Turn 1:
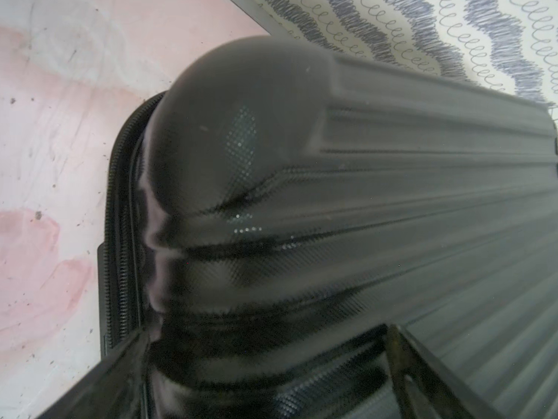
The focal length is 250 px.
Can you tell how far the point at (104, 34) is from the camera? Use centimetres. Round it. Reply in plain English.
In camera coordinates, the point at (104, 34) has a depth of 22 cm.
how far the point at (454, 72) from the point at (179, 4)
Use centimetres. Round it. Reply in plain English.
The point at (454, 72) and the point at (179, 4) sit about 37 cm from each other.
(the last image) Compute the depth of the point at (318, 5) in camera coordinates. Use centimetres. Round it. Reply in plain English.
Relative to the camera, the point at (318, 5) sits at a depth of 30 cm.
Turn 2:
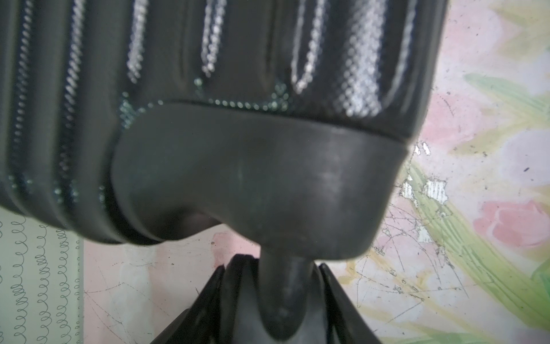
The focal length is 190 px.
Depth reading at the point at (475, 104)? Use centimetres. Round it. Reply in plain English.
The z-distance from the camera to the point at (475, 104) is 22 cm.
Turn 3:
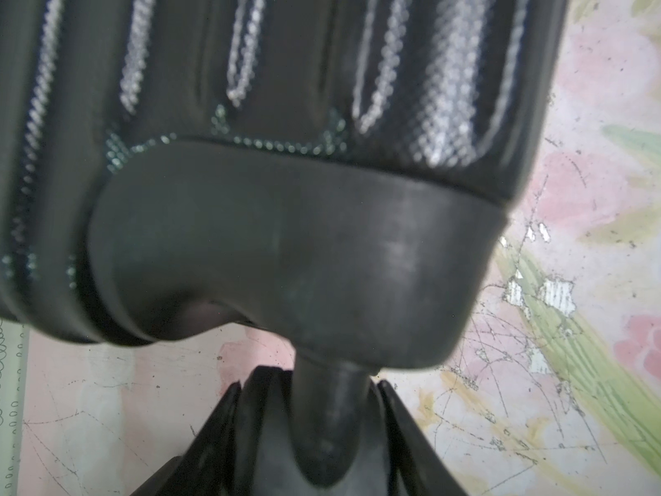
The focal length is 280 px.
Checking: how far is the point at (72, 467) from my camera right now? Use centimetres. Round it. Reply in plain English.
From the lens, the point at (72, 467) is about 33 cm away.
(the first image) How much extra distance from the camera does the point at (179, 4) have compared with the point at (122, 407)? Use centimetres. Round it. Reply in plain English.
Depth-wise, the point at (179, 4) exceeds the point at (122, 407) by 17 cm.
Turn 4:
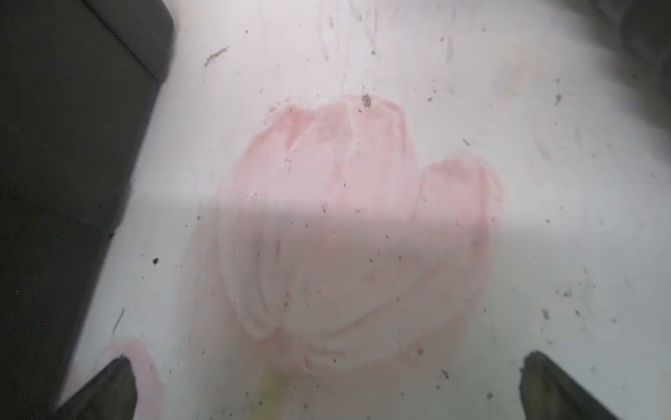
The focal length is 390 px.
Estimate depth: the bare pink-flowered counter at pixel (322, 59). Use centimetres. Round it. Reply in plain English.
The bare pink-flowered counter at pixel (322, 59) lies at roughly 18 cm from the camera.
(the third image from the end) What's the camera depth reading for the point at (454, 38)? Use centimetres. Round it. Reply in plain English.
The distance between the lens and the point at (454, 38) is 22 cm.
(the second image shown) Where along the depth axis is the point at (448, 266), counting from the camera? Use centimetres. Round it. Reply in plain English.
From the lens, the point at (448, 266) is about 23 cm away.
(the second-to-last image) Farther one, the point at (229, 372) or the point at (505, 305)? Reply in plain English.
Between the point at (229, 372) and the point at (505, 305), the one lying at greater depth is the point at (229, 372).
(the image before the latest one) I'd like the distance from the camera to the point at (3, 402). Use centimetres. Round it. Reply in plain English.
The distance from the camera to the point at (3, 402) is 33 cm.
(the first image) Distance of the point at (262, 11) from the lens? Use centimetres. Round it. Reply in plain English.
The point at (262, 11) sits 31 cm from the camera.
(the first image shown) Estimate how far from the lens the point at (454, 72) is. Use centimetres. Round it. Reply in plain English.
The camera is separated from the point at (454, 72) by 35 cm.
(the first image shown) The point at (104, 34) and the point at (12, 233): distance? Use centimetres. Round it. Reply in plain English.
The real-world distance between the point at (104, 34) and the point at (12, 233) is approximately 18 cm.
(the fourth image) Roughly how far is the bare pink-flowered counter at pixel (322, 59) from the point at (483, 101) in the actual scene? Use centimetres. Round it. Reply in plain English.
The distance from the bare pink-flowered counter at pixel (322, 59) to the point at (483, 101) is 7 cm.
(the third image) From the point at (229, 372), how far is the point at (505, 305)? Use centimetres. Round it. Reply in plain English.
The vector from the point at (229, 372) to the point at (505, 305) has a length of 27 cm.
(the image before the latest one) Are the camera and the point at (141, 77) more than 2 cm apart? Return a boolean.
True
